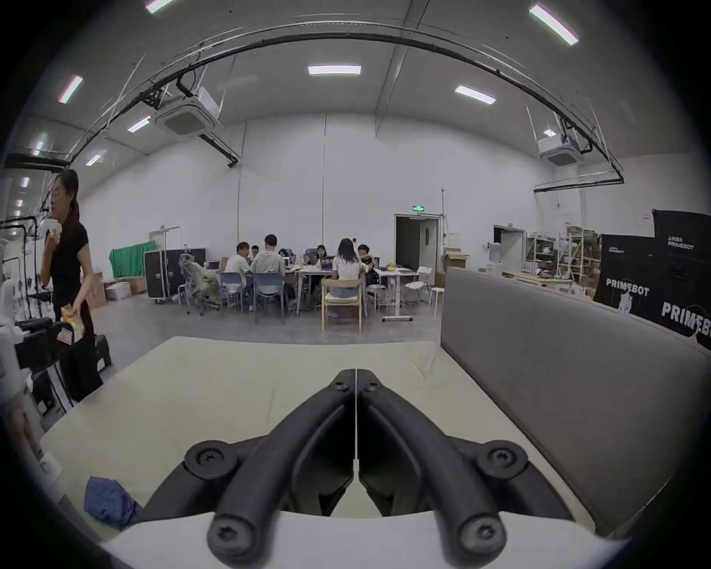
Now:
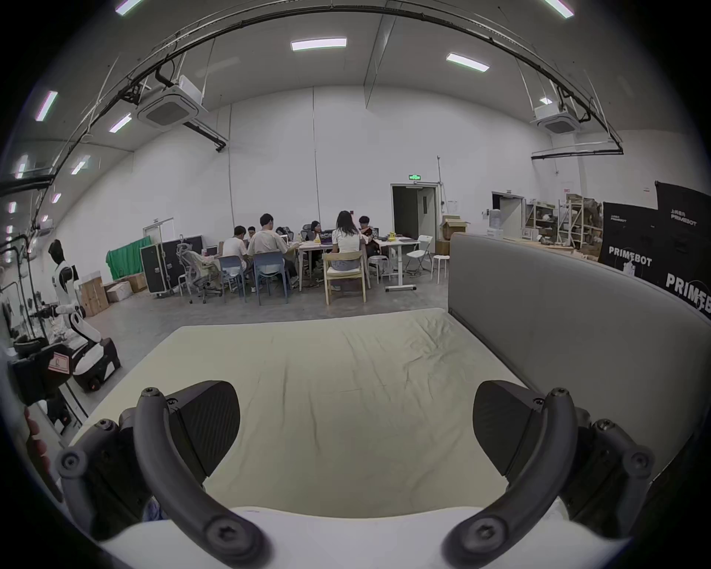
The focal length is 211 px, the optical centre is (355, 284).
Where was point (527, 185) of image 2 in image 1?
[529, 218]
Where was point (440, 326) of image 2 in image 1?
[431, 360]
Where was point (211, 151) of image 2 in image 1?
[223, 165]
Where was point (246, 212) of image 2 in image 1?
[251, 229]
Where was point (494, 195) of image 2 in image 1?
[496, 228]
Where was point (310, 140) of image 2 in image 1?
[320, 166]
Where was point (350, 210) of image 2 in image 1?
[353, 238]
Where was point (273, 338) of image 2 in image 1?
[265, 358]
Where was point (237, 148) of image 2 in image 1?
[248, 165]
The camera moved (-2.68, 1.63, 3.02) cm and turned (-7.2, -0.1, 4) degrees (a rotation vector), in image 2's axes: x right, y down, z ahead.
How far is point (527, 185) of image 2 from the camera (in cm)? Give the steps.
Match in image 1: (529, 218)
Lens distortion: too large to triangulate
Depth ≈ 590.0 cm
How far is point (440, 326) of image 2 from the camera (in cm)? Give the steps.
Match in image 1: (431, 360)
Lens distortion: small
Without the rotation = (431, 360) rotated by (7.2, 0.1, -4) degrees = (433, 326)
Disparity in x = 433 - 440 = -7 px, too small to triangulate
Depth ≈ 112.9 cm
